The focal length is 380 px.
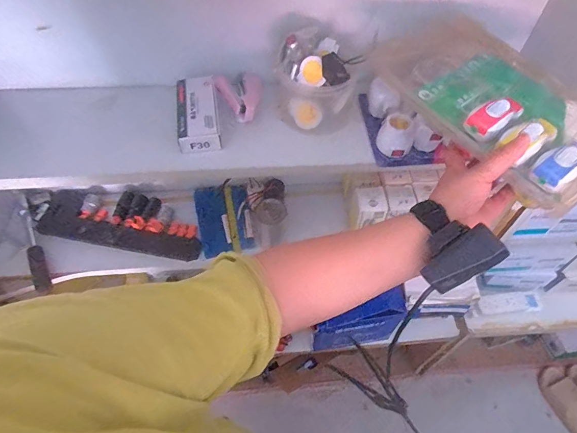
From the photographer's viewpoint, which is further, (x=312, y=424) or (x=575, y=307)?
(x=312, y=424)

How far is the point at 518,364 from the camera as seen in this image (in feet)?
4.221

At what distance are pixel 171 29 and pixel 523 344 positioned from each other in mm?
1392

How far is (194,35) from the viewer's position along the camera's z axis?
1.842 feet

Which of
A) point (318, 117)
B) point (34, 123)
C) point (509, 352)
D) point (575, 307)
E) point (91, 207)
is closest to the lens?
point (318, 117)

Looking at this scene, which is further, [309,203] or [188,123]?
[309,203]

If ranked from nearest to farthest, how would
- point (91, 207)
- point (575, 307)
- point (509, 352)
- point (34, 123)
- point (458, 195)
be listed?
1. point (458, 195)
2. point (34, 123)
3. point (91, 207)
4. point (575, 307)
5. point (509, 352)

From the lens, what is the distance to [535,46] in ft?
1.949

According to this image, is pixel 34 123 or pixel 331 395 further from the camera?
pixel 331 395

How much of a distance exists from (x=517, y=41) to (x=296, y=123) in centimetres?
40.8

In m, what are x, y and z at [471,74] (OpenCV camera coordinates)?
(0.223, -0.172, 0.447)

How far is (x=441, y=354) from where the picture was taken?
1.093 meters

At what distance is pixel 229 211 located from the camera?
2.698 ft

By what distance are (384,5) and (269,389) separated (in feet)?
3.994

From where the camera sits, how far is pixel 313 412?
4.513 feet

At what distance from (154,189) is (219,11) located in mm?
448

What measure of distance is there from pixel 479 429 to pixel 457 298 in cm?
79.2

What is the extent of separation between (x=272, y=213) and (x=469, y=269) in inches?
17.40

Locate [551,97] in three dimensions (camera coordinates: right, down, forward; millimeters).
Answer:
(311, -140, 427)

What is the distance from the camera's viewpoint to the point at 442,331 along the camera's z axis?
951 mm

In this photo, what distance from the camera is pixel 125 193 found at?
84.8 centimetres

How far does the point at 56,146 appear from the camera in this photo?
0.655 meters

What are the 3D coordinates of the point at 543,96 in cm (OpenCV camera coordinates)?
(30.1, -14.2, 42.8)
